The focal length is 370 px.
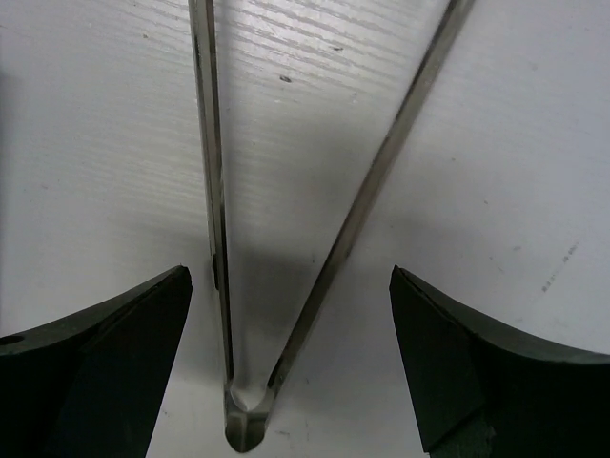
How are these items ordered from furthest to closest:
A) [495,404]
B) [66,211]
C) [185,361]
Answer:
1. [185,361]
2. [66,211]
3. [495,404]

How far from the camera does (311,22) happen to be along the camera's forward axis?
137 mm

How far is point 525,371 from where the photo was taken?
0.060m

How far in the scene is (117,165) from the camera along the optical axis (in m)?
0.154

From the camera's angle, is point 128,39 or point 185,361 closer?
point 128,39

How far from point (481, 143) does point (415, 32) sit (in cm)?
5.1

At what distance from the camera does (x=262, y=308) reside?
0.176 metres

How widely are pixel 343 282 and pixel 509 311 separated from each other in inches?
3.19

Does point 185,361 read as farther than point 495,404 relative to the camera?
Yes

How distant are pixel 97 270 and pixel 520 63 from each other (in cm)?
19.7

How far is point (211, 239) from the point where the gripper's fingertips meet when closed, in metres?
0.041

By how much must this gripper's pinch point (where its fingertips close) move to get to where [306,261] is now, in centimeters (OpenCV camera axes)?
(0.7, -0.4, 1.9)

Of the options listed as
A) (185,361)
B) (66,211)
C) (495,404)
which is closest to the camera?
(495,404)

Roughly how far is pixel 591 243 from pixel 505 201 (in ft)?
0.152

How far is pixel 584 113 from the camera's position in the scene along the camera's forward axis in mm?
147

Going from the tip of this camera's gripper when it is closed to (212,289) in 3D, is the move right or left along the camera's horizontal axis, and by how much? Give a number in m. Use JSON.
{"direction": "left", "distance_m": 0.037}

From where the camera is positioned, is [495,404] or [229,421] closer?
[495,404]

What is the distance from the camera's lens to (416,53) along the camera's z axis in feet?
0.459

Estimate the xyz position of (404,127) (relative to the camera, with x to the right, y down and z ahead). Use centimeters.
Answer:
(3.9, -4.3, 14.8)

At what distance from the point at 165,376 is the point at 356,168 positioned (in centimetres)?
10.6

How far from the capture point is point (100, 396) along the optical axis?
0.282 ft

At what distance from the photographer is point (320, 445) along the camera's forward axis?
20.3 cm

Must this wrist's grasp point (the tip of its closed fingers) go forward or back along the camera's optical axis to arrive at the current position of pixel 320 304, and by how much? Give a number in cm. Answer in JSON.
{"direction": "forward", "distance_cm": 2.5}

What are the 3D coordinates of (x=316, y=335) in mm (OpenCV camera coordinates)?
(6, 49, 181)

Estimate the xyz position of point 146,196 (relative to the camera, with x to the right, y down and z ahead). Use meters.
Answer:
(-0.068, -0.016, 0.159)

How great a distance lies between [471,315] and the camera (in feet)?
0.316

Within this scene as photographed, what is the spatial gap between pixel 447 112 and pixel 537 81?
0.116 ft
